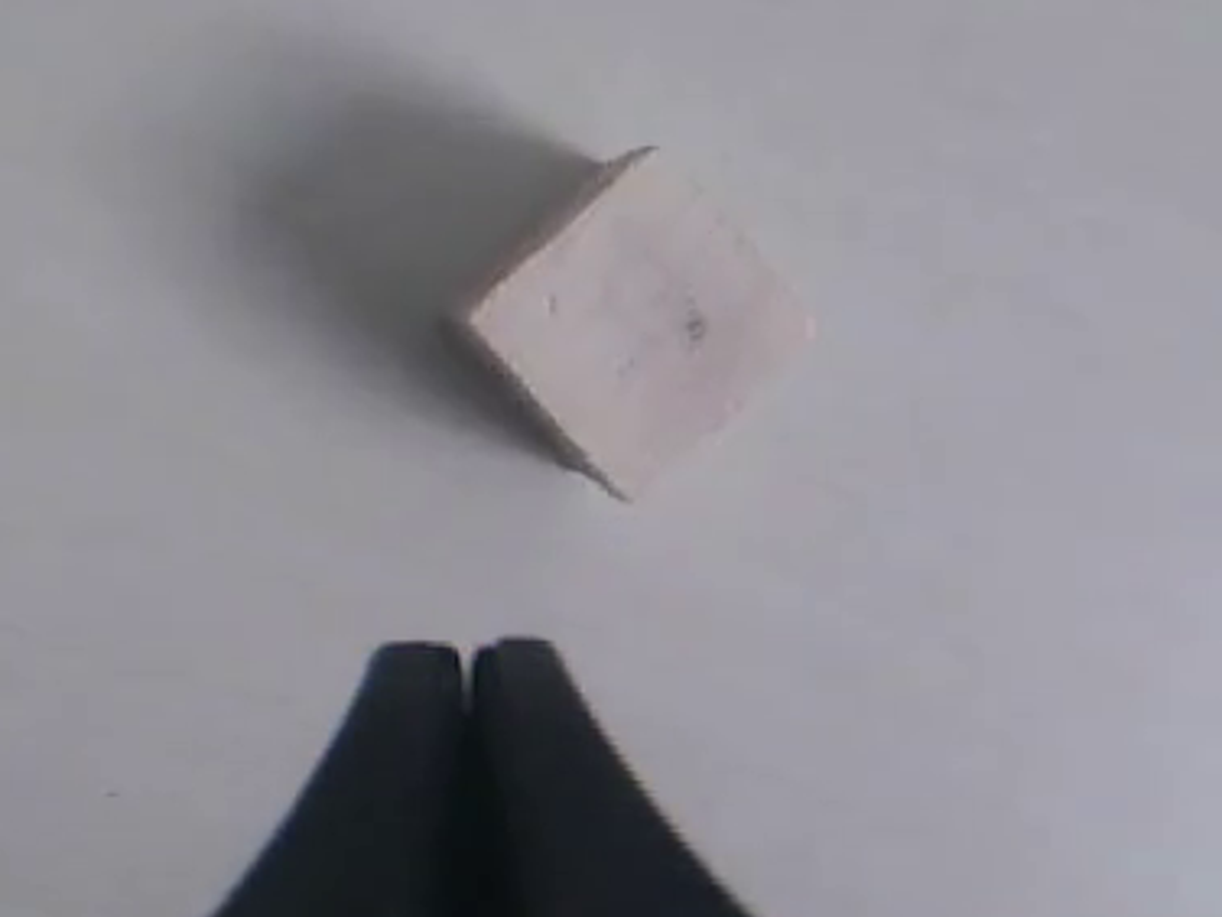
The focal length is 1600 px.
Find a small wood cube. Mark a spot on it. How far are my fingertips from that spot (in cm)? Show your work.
Where the fingertips would meet: at (467, 772), depth ≈ 12.0 cm
Small wood cube: at (635, 317), depth ≈ 24.2 cm
Forward = object depth - fingertip depth = 24.2 - 12.0 = 12.2 cm
Right of the fingertips ≈ 2.7 cm
Down from the fingertips ≈ -3.4 cm
Straight-line distance = √(forward² + right² + down²) = √(12.2² + 2.7² + (-3.4)²) = 12.9 cm
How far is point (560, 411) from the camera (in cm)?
24.0
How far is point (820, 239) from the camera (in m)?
0.290
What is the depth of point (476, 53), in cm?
28.2
